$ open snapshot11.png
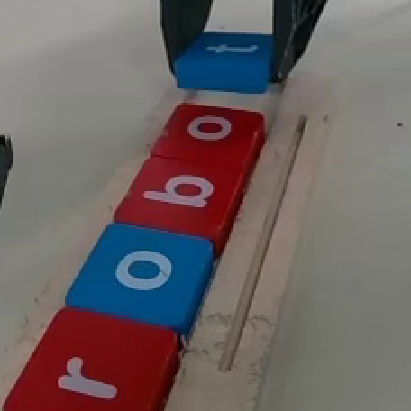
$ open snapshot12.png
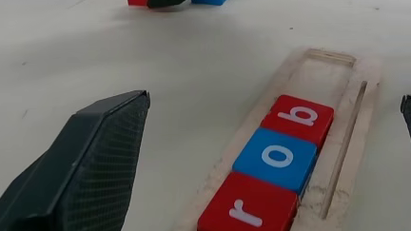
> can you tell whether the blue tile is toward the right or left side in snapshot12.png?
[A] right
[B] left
A
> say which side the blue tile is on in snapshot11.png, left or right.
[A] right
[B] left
B
